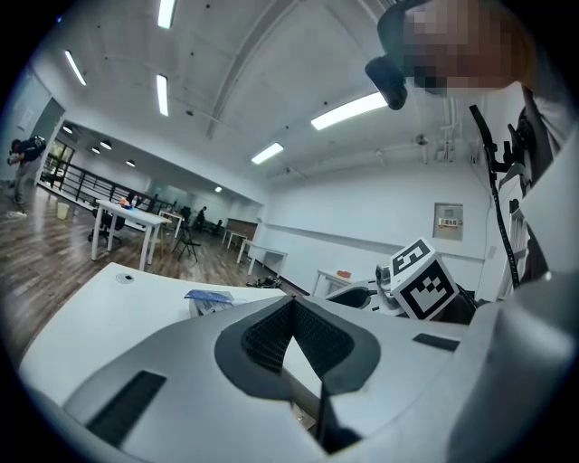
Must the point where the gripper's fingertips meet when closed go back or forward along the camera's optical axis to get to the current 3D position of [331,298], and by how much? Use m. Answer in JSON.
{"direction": "forward", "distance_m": 0.106}

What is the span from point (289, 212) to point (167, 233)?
3968mm

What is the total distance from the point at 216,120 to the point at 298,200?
2760 millimetres

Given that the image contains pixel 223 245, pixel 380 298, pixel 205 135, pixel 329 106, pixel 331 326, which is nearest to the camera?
pixel 331 326

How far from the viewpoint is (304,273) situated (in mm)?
3078

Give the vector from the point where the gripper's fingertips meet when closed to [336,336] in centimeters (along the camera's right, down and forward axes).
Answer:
(1.7, 0.8, -4.6)

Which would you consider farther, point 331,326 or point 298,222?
point 298,222

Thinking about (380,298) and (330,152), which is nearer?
(380,298)

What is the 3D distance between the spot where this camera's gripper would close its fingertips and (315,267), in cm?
296.0

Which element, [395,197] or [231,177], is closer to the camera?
[395,197]

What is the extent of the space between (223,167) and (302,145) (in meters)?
2.519

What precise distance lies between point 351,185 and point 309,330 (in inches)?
119.65

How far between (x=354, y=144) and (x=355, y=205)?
4.077 feet

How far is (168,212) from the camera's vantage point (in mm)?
3455

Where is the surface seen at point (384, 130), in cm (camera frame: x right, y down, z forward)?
(155.2, -164.9, 175.1)

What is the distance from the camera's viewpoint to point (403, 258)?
14.6 centimetres

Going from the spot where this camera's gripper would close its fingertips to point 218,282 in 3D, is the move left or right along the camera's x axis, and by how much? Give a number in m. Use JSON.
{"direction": "left", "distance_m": 1.247}

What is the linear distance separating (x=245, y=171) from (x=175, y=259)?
10.854 feet

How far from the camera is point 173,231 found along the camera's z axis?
404.9cm

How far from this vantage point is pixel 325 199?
3126mm

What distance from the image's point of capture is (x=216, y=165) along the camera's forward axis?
3621 millimetres

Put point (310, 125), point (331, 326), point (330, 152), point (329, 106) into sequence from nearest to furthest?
point (331, 326)
point (329, 106)
point (310, 125)
point (330, 152)

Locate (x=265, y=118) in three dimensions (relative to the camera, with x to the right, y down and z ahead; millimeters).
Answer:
(-576, -2358, 2455)

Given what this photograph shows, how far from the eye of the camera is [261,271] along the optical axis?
143.36 inches

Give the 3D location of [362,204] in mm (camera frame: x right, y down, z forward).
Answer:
(1325, -454, 2423)

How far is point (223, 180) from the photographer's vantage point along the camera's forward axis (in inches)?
150.49

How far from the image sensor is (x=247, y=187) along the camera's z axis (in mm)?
4334
